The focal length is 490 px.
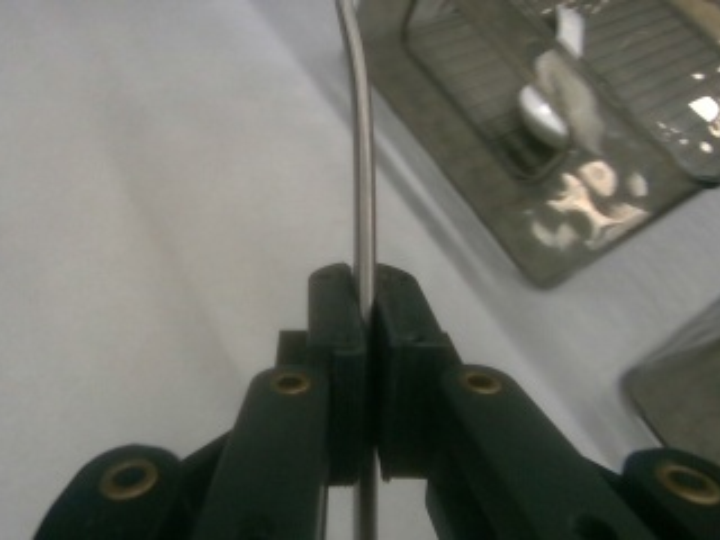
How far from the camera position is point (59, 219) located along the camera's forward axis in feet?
0.531

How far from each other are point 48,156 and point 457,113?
0.157m

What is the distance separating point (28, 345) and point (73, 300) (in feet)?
0.062

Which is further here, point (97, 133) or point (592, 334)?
point (592, 334)

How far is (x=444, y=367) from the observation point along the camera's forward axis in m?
0.074

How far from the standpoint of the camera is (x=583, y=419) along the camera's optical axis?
187 mm

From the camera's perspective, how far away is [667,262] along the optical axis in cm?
23.7

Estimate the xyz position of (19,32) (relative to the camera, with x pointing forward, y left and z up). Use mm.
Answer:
(192, 143, 100)

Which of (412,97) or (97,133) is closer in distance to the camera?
(97,133)

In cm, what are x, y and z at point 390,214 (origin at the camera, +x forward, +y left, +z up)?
(20.4, -1.2, 2.3)

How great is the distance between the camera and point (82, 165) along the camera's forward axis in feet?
0.569

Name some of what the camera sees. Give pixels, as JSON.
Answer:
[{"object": "metal utensil", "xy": [358, 158]}]

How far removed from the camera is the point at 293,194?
0.639 feet

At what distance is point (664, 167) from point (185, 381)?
0.154 m

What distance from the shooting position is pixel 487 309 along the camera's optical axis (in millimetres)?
197

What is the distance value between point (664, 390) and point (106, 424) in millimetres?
187

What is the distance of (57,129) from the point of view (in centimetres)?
17.7

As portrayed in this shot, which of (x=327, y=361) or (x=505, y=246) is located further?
(x=505, y=246)
